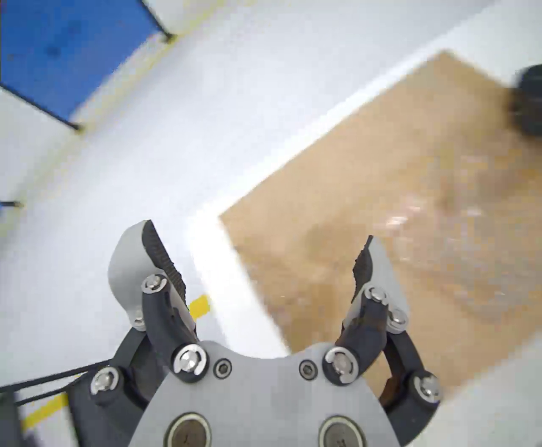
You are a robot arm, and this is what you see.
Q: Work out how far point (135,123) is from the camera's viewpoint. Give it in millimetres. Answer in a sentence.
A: The estimated depth of point (135,123) from the camera is 1744 millimetres.
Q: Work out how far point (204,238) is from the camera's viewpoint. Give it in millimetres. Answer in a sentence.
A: The estimated depth of point (204,238) from the camera is 417 millimetres.
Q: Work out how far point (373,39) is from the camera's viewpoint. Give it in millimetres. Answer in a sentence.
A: The estimated depth of point (373,39) from the camera is 1116 millimetres.
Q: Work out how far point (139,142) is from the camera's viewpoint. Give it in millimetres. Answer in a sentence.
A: The estimated depth of point (139,142) from the camera is 1645 millimetres.
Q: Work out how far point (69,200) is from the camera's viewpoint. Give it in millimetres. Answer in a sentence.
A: The estimated depth of point (69,200) from the camera is 1801 millimetres.
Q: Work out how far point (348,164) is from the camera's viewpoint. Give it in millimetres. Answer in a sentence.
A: The estimated depth of point (348,164) from the camera is 191 millimetres.
